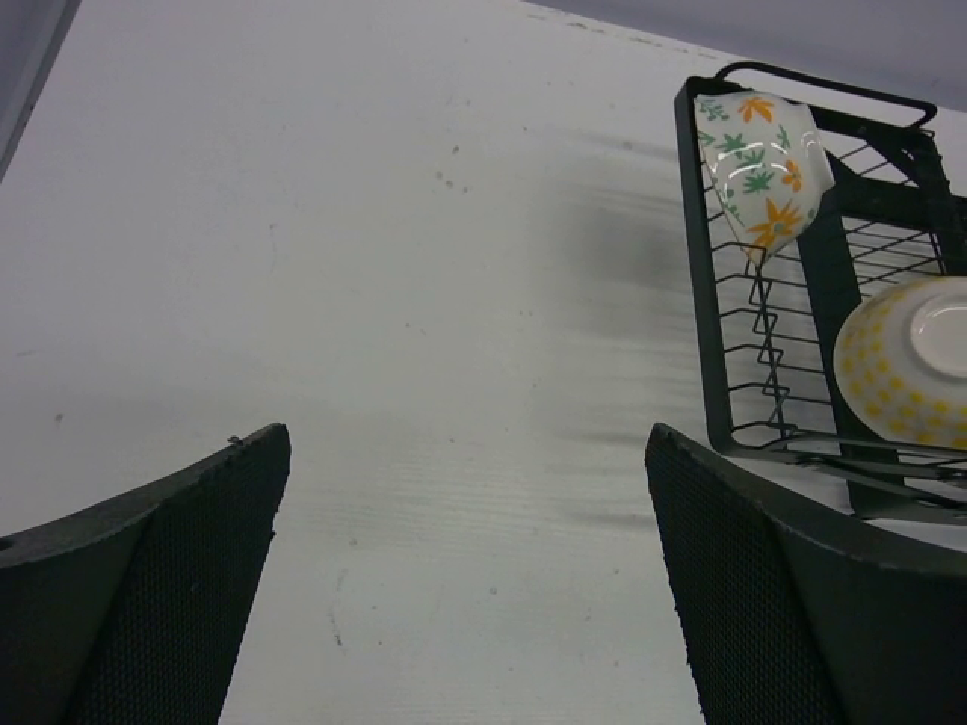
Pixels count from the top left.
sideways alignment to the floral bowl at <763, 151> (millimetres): right by 166
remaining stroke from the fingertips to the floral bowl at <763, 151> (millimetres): 237
